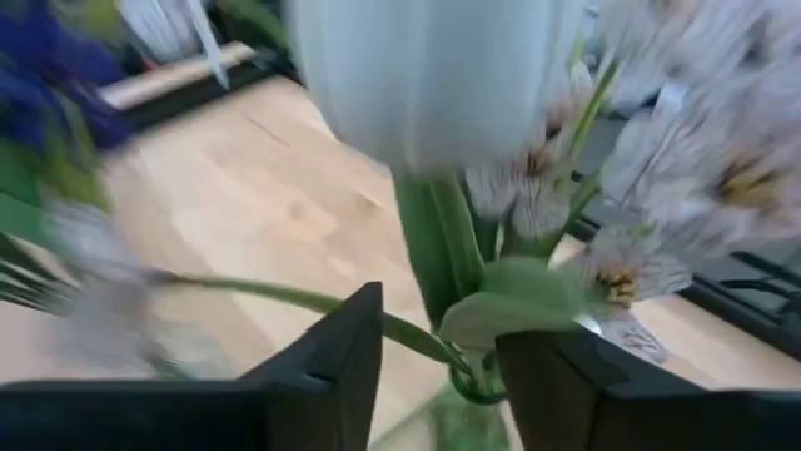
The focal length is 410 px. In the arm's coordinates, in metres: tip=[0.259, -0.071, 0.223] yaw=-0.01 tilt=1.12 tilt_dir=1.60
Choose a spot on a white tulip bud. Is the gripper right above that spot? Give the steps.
White tulip bud: at (426, 75)
Spot straight below the gripper: (442, 296)
Offset right in the picture ~ -0.002 m
Offset up in the picture ~ -0.003 m
Picture right, in the arm's axes = (cos(yaw), sin(yaw)) = (cos(-0.01), sin(-0.01)) = (1.000, -0.010)
Picture up, in the arm's axes = (-sin(yaw), cos(yaw)) = (0.010, 1.000)
Move = offset right * picture right + offset up * picture up = -0.002 * (1.000, -0.010) + (-0.003) * (0.010, 1.000) = (-0.002, -0.003) m
New position = tip + move = (0.259, -0.071) + (-0.002, -0.003) = (0.257, -0.074) m
Length of the move = sqrt((-0.002)**2 + (-0.003)**2) = 0.004 m
Lined up (within 0.02 m)? 0.004 < 0.02, so yes
